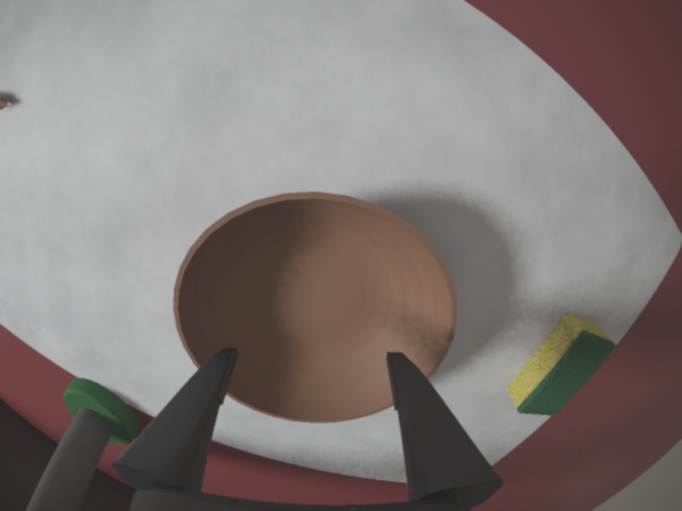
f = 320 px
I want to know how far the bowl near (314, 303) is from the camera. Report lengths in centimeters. 19.5
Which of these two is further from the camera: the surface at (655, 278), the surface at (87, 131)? surface at (655, 278)
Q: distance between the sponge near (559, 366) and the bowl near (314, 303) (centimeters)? 19.2
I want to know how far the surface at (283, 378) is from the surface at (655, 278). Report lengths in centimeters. 34.9
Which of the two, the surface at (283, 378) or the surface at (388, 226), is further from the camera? surface at (283, 378)
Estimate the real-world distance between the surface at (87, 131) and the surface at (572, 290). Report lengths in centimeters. 35.5
